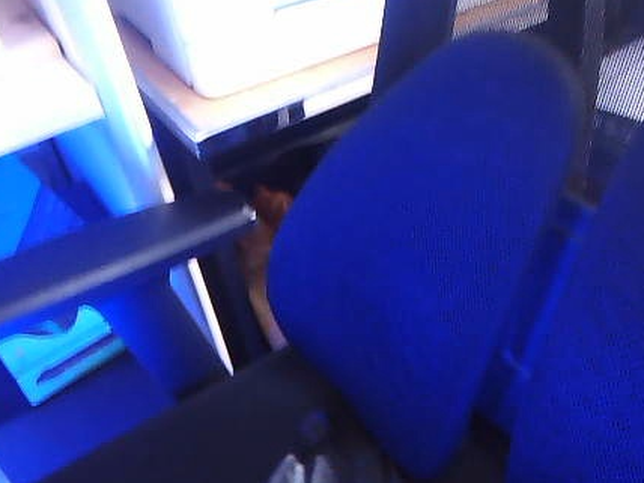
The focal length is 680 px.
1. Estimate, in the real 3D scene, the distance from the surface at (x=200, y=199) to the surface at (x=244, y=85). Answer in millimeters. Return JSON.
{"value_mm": 116}
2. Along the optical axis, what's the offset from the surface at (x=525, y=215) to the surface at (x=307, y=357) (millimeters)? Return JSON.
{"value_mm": 245}
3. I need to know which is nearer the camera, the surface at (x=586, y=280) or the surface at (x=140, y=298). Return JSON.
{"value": "surface at (x=586, y=280)"}
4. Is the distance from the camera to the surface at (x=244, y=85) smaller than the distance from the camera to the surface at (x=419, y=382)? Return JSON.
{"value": false}
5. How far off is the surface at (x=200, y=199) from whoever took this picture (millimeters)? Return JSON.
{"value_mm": 605}
